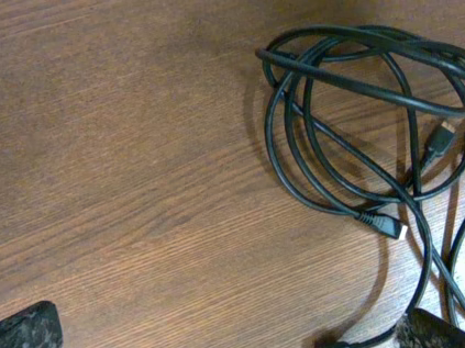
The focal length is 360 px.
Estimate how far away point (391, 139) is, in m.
0.282
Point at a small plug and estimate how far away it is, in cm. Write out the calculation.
Location: (439, 143)
Edge pixels: (421, 166), (451, 125)
Apparent span = sqrt((451 - 421)**2 + (166 - 125)**2) = 51 px
Actual span ~ 4.2 cm
Depth = focal length * actual span / apparent span = 360 * 4.2 / 51 = 29.6 cm
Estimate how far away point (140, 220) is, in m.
0.256
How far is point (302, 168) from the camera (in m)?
0.263
